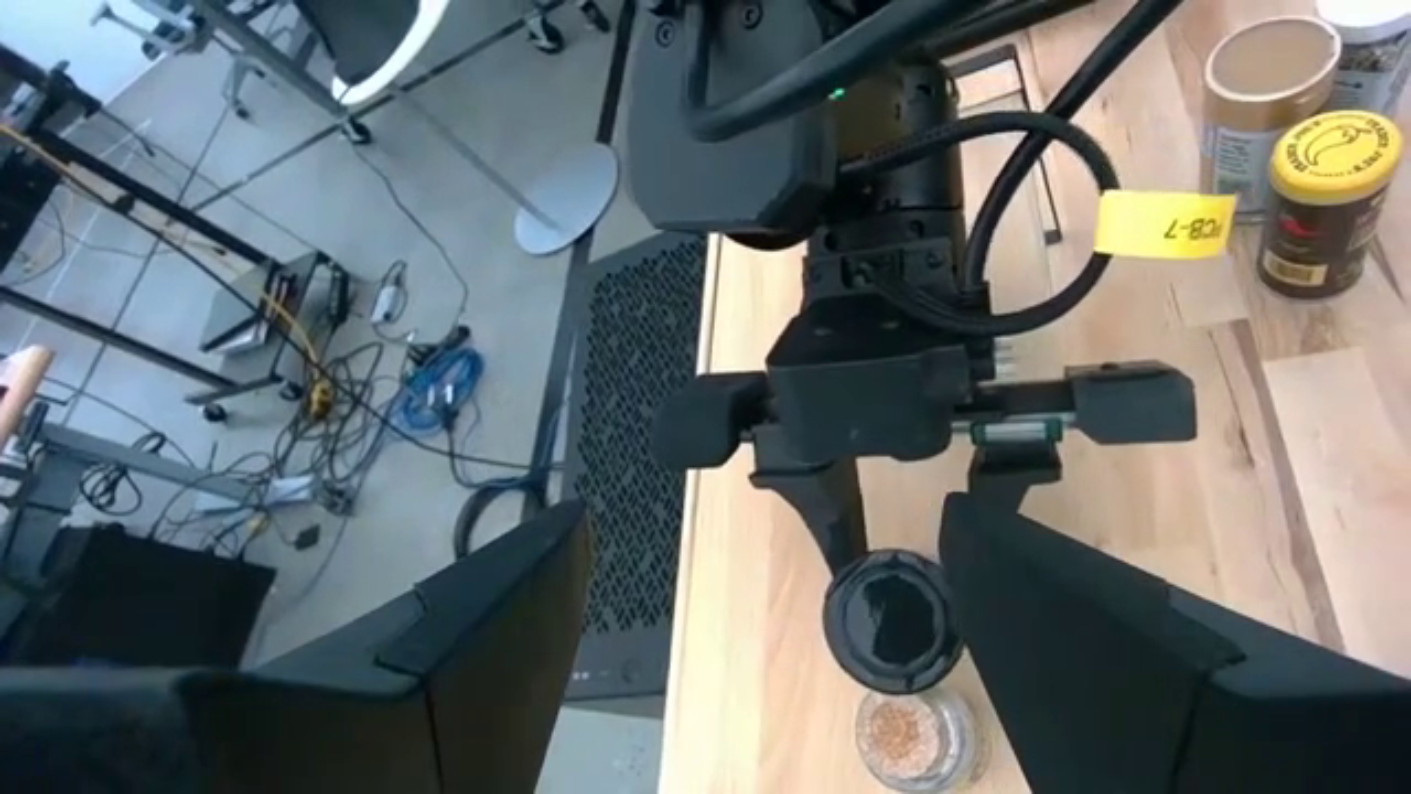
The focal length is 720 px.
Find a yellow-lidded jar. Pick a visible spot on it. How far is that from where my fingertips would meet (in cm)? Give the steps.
Where the fingertips would meet: at (777, 529), depth ≈ 11.0 cm
Yellow-lidded jar: at (1334, 157), depth ≈ 34.5 cm
Ahead = object depth - fingertip depth = 34.5 - 11.0 = 23.5 cm
Right of the fingertips ≈ 29.5 cm
Down from the fingertips ≈ -13.9 cm
Distance = √(ahead² + right² + down²) = √(23.5² + 29.5² + (-13.9)²) = 40.2 cm
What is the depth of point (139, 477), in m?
2.180
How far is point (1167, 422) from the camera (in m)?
0.212
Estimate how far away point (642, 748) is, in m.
1.308
